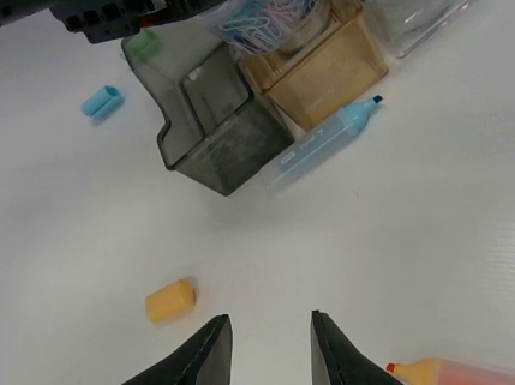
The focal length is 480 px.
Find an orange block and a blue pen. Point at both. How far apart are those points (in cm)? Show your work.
Orange block: at (171, 299), depth ≈ 35.8 cm
Blue pen: at (323, 139), depth ≈ 33.2 cm
Offset in the image plane ≈ 16.0 cm
Depth offset = 35.8 - 33.2 = 2.6 cm
Straight-line distance = sqrt(offset in the image plane^2 + depth offset^2) = sqrt(16.0^2 + 2.6^2) = 16.2 cm
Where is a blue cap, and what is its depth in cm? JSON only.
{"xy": [102, 100], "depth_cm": 47.5}
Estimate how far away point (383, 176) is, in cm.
31.3
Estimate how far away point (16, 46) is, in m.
0.652
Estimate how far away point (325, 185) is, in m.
0.334
